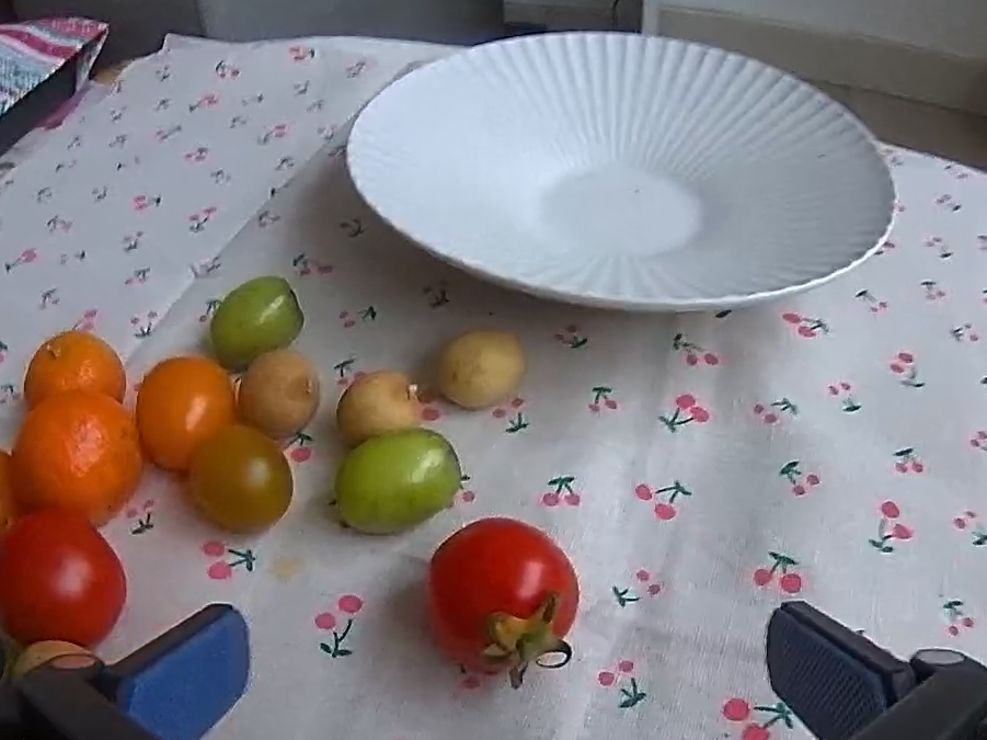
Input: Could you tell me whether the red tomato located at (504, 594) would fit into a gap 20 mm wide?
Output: no
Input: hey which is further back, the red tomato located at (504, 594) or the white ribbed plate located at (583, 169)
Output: the white ribbed plate
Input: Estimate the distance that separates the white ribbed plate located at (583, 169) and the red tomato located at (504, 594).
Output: My estimate is 8.8 in.
